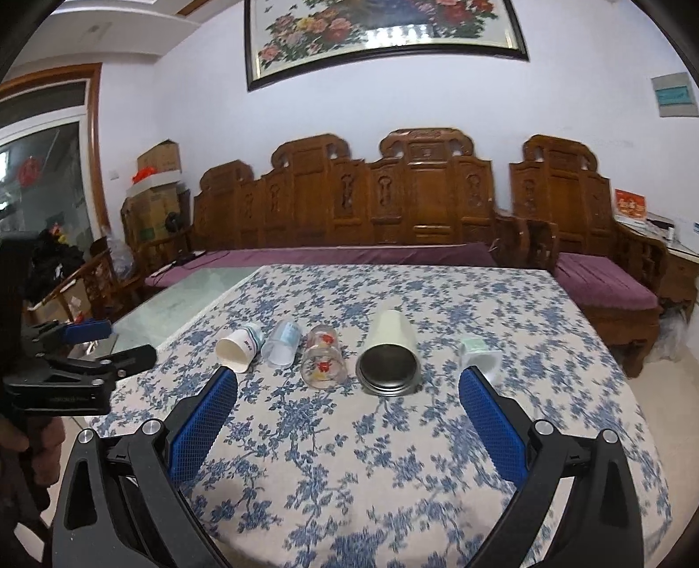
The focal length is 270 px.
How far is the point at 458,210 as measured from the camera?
4.357 feet

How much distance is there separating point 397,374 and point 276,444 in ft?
0.66

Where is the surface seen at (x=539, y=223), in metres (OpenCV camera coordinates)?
(0.697, -0.230, 0.808)

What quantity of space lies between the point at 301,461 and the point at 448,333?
34.9cm

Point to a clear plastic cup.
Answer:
(284, 343)

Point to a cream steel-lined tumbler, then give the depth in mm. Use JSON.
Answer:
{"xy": [389, 354], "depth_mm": 395}

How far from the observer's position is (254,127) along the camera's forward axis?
5.156 ft

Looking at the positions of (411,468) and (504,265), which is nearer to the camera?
(411,468)

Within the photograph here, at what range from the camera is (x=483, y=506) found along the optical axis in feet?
0.62

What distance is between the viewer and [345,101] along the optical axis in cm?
135.2

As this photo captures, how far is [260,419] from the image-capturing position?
341mm

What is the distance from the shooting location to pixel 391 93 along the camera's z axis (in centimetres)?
126.2

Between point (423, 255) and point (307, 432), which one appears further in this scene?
point (423, 255)

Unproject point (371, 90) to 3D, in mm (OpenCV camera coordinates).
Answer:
(126, -1123, 1286)

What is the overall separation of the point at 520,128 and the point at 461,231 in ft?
2.37

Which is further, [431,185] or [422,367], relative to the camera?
[431,185]

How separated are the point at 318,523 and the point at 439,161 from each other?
5.004 feet

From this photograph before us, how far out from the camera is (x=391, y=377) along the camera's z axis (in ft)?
1.27

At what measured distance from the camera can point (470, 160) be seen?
1.25 meters

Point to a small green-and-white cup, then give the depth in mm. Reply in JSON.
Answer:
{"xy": [480, 356], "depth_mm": 343}

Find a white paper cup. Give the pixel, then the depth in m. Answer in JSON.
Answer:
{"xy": [237, 347], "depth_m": 0.428}
